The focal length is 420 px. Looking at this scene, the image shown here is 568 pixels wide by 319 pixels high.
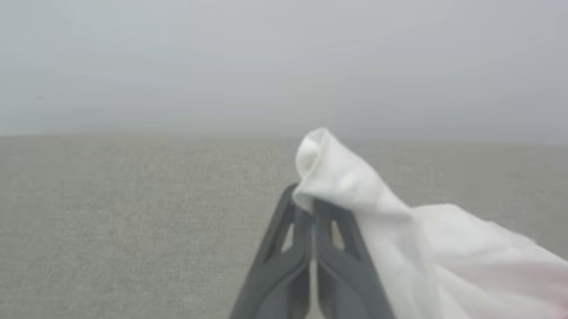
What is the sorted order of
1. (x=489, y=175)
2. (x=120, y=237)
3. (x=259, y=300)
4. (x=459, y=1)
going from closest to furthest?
1. (x=259, y=300)
2. (x=120, y=237)
3. (x=489, y=175)
4. (x=459, y=1)

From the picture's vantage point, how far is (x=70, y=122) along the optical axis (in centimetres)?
64.5

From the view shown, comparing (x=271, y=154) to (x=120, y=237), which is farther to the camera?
(x=271, y=154)

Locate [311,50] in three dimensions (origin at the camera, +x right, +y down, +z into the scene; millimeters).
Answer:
(37, -148, 571)

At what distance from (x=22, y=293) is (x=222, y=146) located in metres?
0.203

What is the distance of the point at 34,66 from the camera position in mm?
596

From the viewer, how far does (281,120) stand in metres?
0.633

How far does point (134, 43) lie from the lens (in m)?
0.572

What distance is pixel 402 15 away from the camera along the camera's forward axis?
1.772 ft

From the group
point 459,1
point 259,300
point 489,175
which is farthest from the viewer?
point 459,1

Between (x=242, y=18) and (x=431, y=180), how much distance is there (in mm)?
325

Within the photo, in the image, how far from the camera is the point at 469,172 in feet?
1.279

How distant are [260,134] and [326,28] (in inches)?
7.36

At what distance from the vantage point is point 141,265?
291 mm

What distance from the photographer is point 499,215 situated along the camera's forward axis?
0.333 metres

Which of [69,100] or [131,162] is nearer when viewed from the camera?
[131,162]

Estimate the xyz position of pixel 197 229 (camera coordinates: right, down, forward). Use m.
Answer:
(-0.063, 0.051, 0.318)

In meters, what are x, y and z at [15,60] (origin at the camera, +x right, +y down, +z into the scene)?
(-0.353, -0.131, 0.591)

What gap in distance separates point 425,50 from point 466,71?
2.85 inches

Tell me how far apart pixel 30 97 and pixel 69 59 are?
0.091 metres

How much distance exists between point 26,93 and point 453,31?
59.3cm

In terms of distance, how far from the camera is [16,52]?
584 millimetres

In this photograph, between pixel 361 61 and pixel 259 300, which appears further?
pixel 361 61
